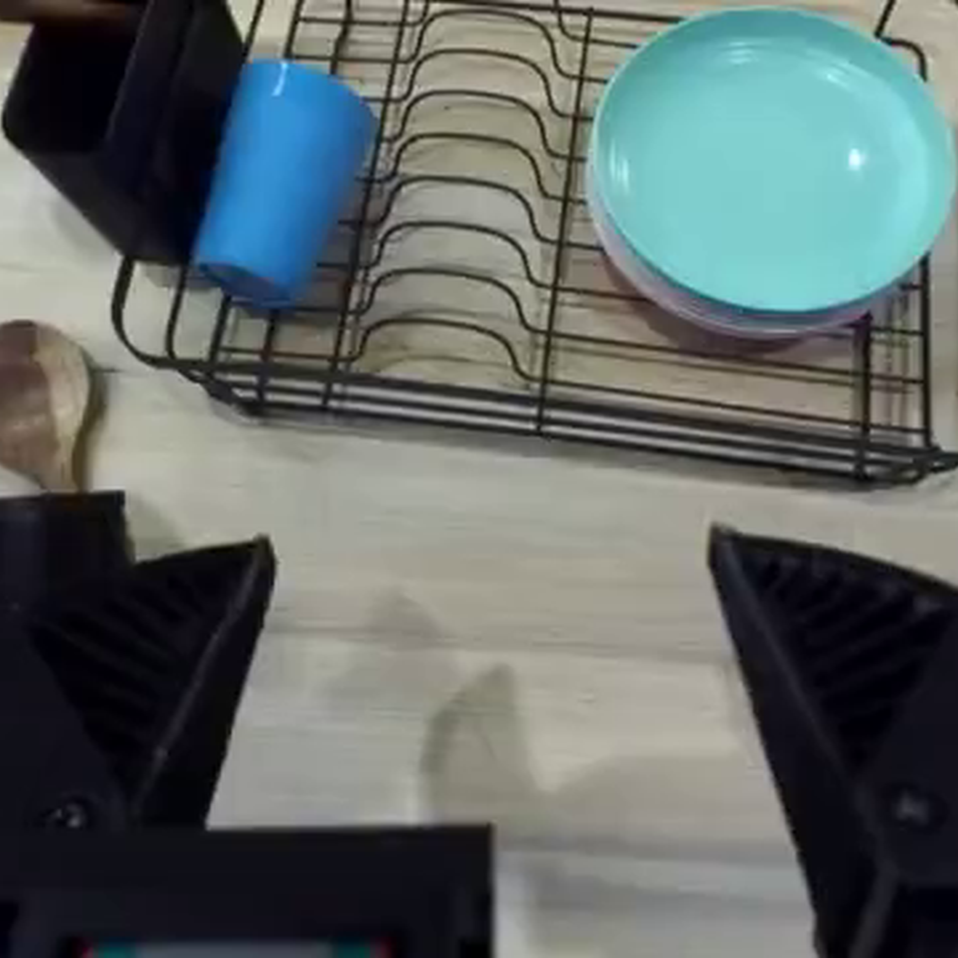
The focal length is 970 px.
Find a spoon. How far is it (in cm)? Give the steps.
Pixel: (25, 408)
Edge pixels: (7, 468), (40, 325)
Apparent size = √((40 − 7)² + (468 − 325)²) = 147 px
Physical size ≈ 7.7 cm
Depth = focal length × physical size / apparent size = 970 × 7.7 / 147 = 50.8 cm
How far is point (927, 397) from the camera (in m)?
0.495
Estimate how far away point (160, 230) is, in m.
0.470
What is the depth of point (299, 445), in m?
0.504
